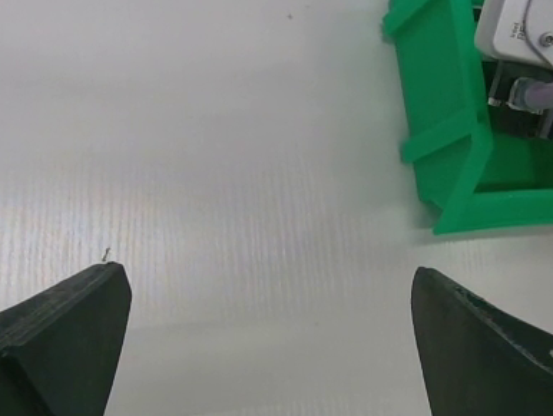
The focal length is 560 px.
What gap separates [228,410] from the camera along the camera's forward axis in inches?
11.75

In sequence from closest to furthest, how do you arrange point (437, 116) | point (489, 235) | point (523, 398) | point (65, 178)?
point (523, 398)
point (65, 178)
point (437, 116)
point (489, 235)

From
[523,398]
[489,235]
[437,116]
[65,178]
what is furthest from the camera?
[489,235]

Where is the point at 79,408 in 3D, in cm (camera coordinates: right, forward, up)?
(-4.1, 11.6, -4.1)

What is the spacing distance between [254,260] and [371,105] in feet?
0.426

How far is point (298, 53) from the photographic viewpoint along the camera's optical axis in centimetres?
35.5

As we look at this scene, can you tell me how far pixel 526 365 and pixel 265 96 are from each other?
0.280m

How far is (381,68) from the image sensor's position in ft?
1.224

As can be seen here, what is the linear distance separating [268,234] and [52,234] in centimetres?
11.6

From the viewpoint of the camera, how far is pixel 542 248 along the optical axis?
1.275 ft

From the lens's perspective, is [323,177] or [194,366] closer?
[194,366]

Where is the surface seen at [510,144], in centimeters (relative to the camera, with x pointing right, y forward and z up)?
(16.4, 39.0, 4.5)

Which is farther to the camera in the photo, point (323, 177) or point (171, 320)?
point (323, 177)

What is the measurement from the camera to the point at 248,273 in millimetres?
317

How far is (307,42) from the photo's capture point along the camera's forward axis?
35.8cm

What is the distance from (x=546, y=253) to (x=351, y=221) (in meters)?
0.152

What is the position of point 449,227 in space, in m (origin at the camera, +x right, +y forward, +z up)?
(0.102, 0.329, -0.011)

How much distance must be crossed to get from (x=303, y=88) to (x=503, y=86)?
4.78 inches

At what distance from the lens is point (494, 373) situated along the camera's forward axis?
0.087 meters

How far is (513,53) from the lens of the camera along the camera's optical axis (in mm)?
223

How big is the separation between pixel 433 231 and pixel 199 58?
172 mm

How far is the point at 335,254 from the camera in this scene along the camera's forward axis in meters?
0.336

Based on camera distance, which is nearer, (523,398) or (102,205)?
(523,398)
